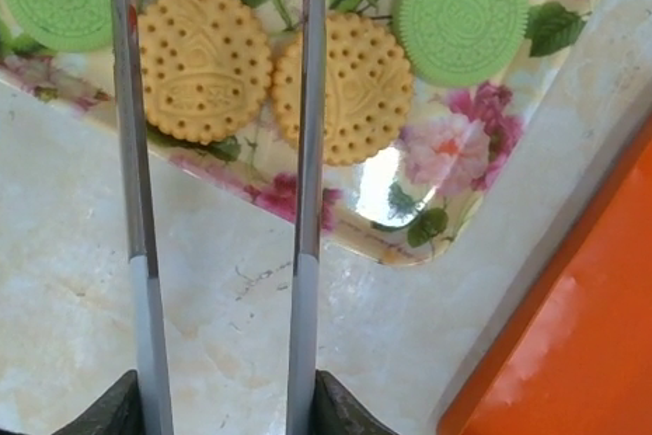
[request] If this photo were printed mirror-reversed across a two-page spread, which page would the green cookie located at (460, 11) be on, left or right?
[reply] left
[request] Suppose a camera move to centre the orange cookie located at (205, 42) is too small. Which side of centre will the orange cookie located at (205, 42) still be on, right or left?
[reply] left
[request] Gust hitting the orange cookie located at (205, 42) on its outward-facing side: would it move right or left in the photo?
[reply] right
